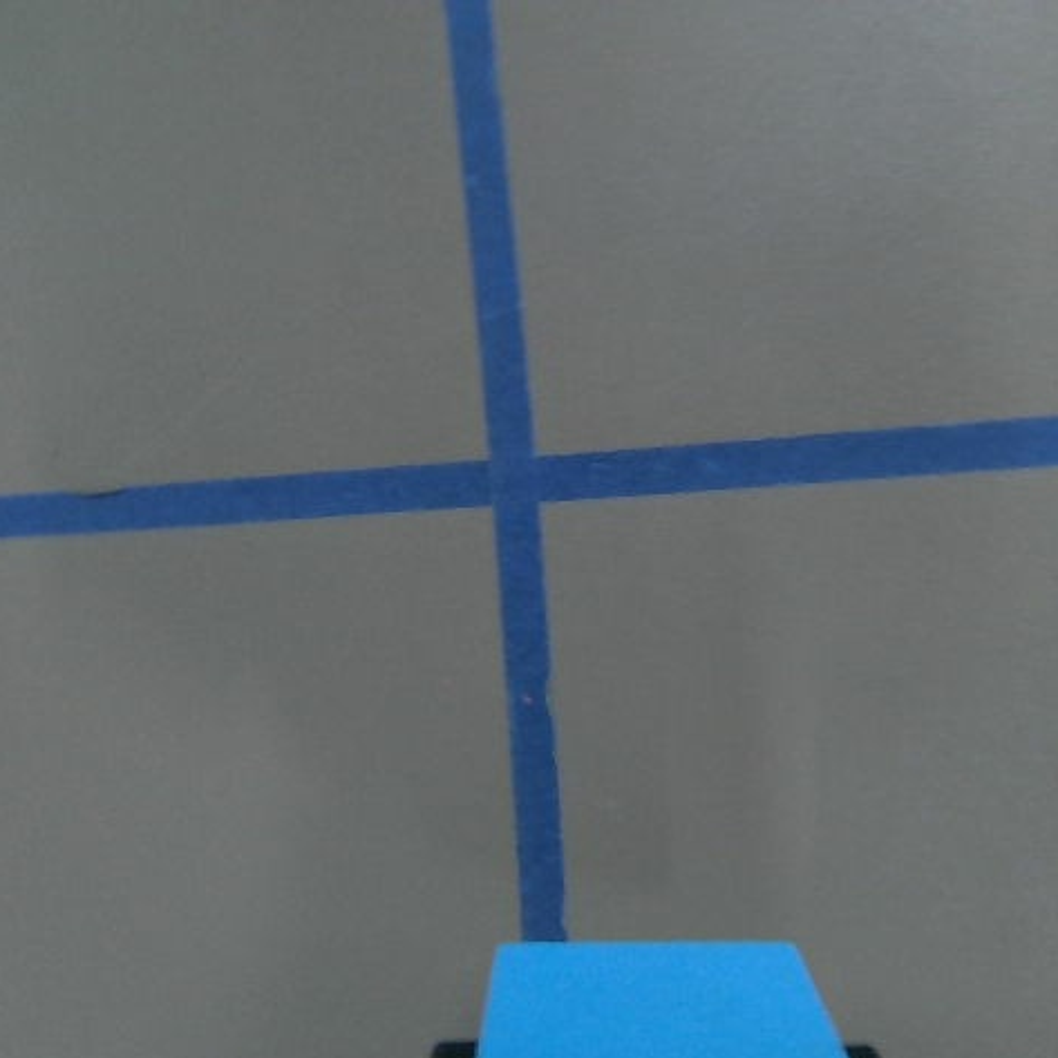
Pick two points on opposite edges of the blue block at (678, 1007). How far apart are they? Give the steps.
True size ≈ 4.6 cm
Edges: (488, 1007), (824, 1007)
Size in the image = 824 - 488 = 336 px
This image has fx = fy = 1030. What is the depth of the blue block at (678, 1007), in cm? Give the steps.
Depth = focal length × true size / size in the image = 1030 × 4.6 / 336 = 14.1 cm
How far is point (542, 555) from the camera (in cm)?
22.1
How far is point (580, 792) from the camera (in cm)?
22.0
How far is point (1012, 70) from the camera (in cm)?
20.7
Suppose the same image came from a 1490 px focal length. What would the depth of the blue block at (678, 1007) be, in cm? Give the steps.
Depth = focal length × true size / size in the image = 1490 × 4.6 / 336 = 20.4 cm
